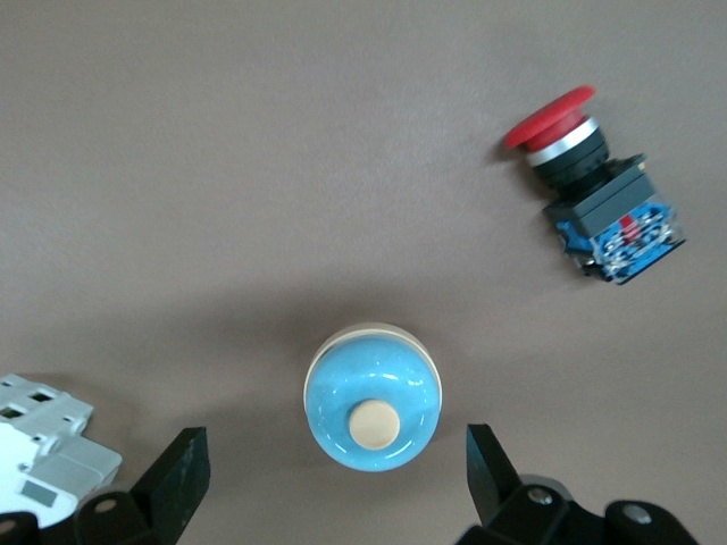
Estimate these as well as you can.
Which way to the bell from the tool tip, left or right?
Right
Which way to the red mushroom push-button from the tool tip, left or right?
Right
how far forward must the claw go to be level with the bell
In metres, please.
~0.008 m
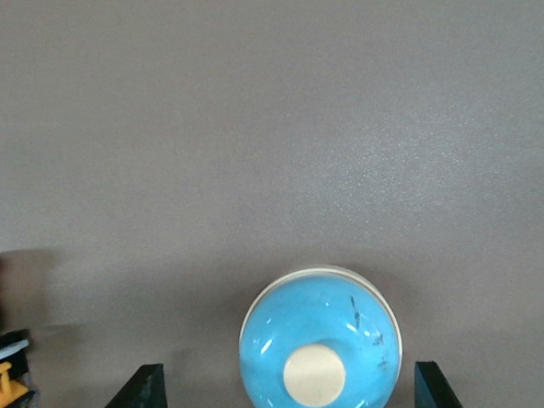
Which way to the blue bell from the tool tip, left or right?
Right
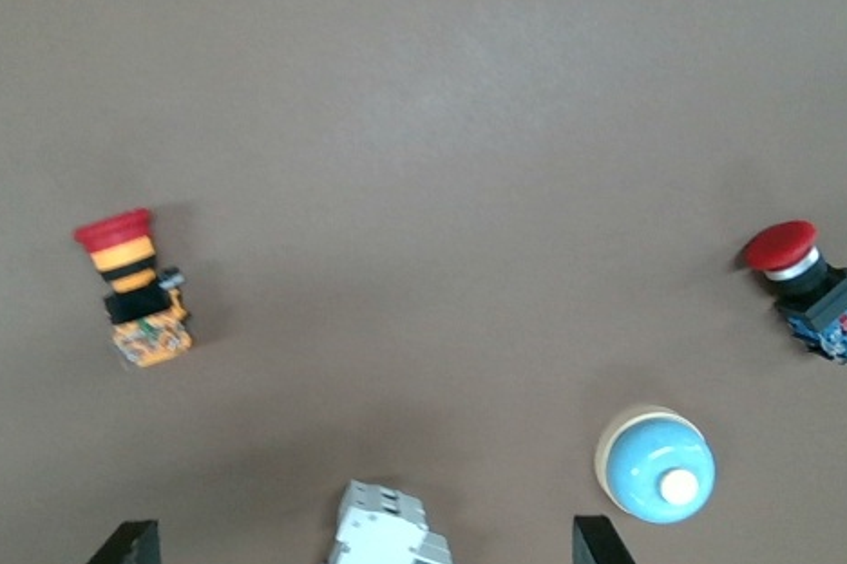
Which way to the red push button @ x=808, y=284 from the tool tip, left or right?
Right
